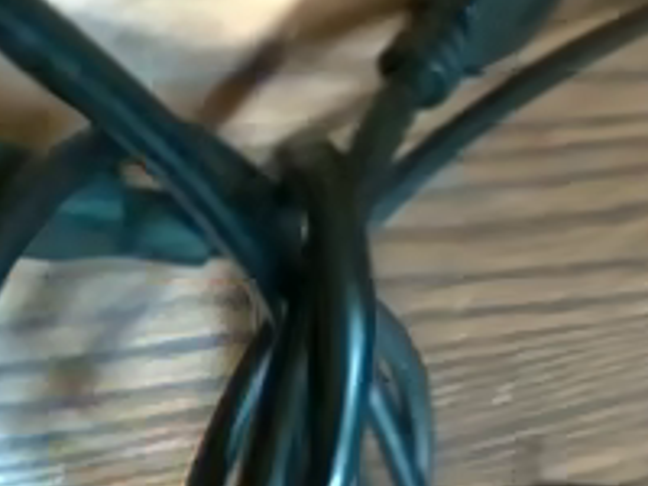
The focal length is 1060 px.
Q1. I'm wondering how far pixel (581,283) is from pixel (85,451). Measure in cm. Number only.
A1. 8.0

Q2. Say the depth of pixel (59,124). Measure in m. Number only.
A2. 0.112

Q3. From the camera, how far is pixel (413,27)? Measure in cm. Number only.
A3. 11.7

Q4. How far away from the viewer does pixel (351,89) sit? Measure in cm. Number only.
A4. 13.0

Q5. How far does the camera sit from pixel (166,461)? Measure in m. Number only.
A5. 0.137

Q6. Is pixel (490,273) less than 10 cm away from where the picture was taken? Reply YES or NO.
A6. NO

